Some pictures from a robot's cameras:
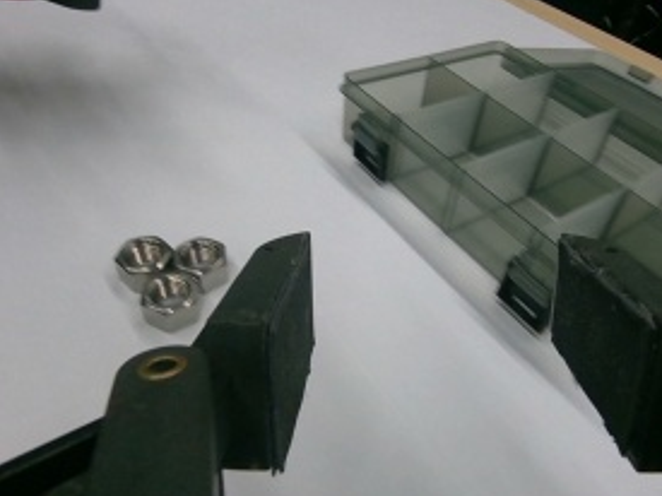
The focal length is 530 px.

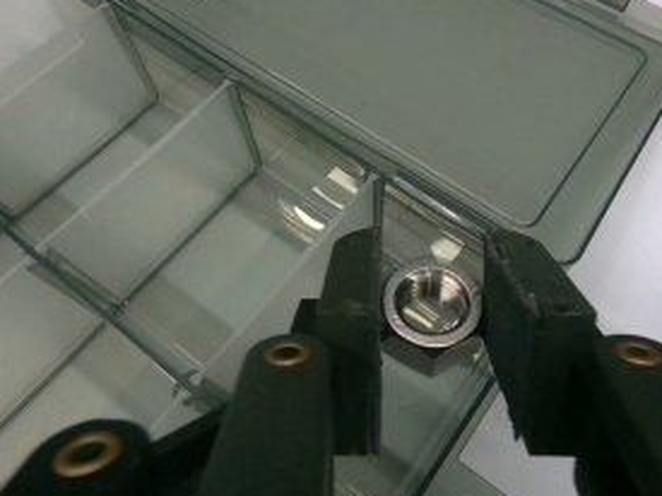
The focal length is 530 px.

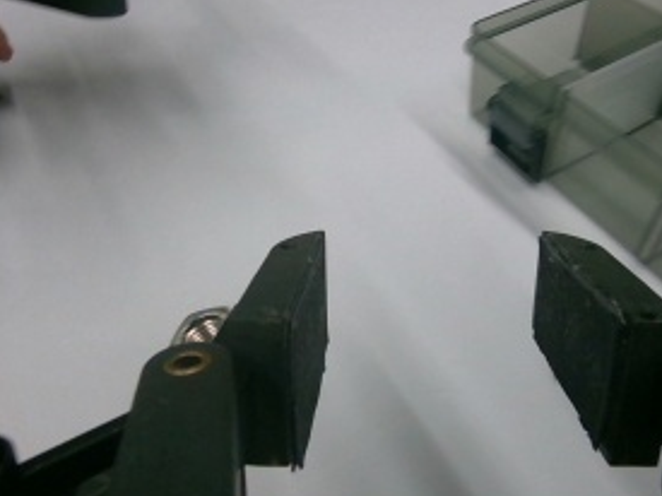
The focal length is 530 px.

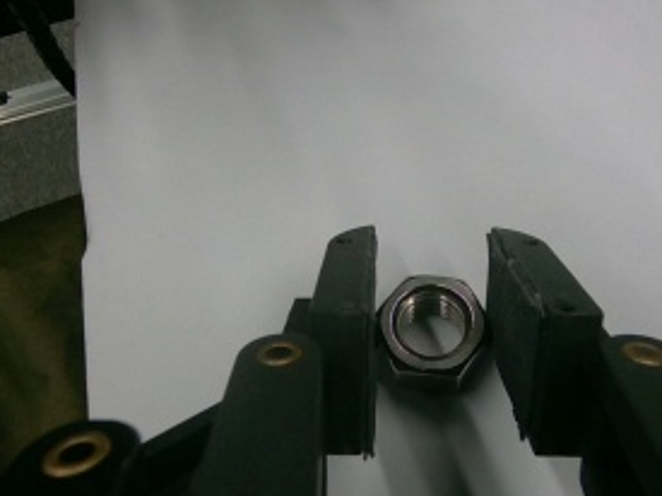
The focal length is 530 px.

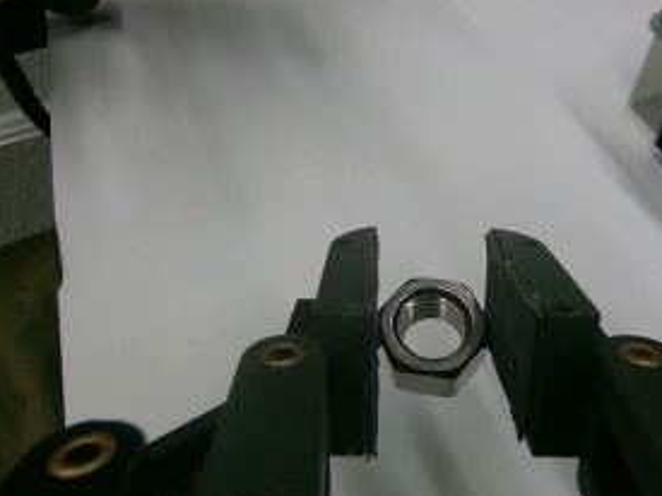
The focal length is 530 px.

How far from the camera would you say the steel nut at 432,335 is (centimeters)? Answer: 13.9
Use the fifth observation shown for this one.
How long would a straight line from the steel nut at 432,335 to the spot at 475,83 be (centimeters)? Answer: 10.9
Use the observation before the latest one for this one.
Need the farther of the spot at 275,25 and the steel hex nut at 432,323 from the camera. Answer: spot at 275,25
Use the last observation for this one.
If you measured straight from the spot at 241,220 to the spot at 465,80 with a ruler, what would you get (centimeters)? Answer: 10.1
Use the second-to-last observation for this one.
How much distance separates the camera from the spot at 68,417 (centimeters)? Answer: 15.4
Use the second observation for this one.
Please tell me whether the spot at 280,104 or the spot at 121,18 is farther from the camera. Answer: spot at 121,18
